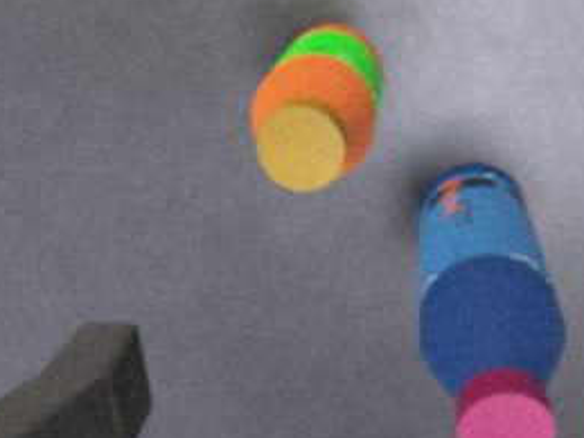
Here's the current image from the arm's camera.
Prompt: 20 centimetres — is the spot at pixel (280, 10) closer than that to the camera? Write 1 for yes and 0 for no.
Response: 0

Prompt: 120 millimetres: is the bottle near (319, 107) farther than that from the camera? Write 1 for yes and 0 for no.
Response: 1

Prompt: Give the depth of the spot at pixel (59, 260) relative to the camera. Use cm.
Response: approx. 41.5 centimetres

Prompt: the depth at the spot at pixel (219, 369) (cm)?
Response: approx. 43.0 centimetres

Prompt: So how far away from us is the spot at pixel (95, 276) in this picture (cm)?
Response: approx. 41.6 centimetres

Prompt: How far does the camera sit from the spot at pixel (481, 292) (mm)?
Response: approx. 245 millimetres

